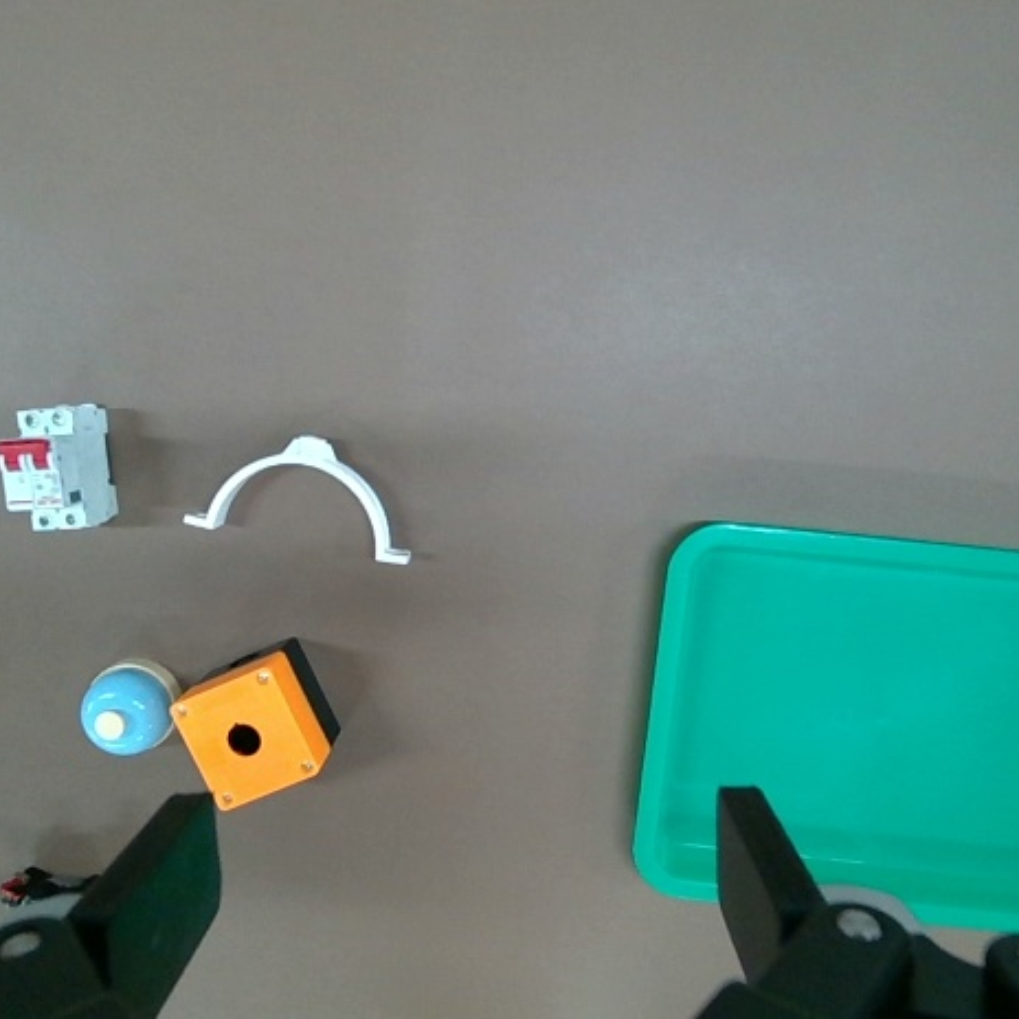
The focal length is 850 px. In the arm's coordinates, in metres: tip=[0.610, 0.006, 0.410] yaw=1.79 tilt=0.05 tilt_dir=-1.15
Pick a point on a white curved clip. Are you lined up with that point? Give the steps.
White curved clip: at (310, 453)
Where the gripper would land: (532, 507)
Offset right in the picture ≈ -0.144 m
Offset up in the picture ≈ 0.038 m
Picture right, in the arm's axes = (cos(yaw), sin(yaw)) = (cos(1.79), sin(1.79)) = (-0.217, 0.976)
Picture up, in the arm's axes = (-sin(yaw), cos(yaw)) = (-0.976, -0.217)
Move = offset right × picture right + offset up × picture up = -0.144 × (-0.217, 0.976) + 0.038 × (-0.976, -0.217) = (-0.006, -0.149) m
New position = tip + move = (0.610, 0.006) + (-0.006, -0.149) = (0.604, -0.143) m
Length of the move = √((-0.006)² + (-0.149)²) = 0.149 m
Lined up (within 0.02 m)? 0.149 ≥ 0.02, so no
